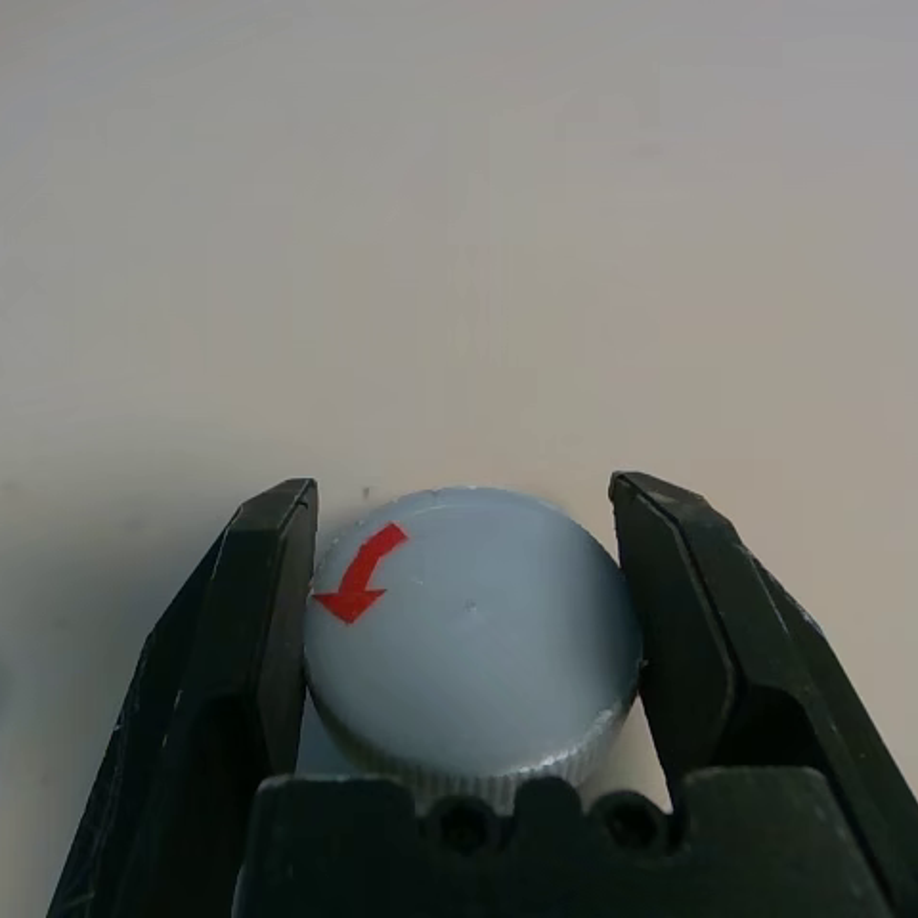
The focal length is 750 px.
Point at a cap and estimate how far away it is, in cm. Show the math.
Position in the image: (473, 635)
Endpoints: (307, 620), (638, 669)
Span in the image = √((638 − 307)² + (669 − 620)²) = 335 px
Real span ≈ 4.7 cm
Depth = focal length × real span ÷ span in the image = 750 × 4.7 ÷ 335 = 10.5 cm
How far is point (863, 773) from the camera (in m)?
0.07
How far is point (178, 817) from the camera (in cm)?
6.7
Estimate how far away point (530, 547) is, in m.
0.11
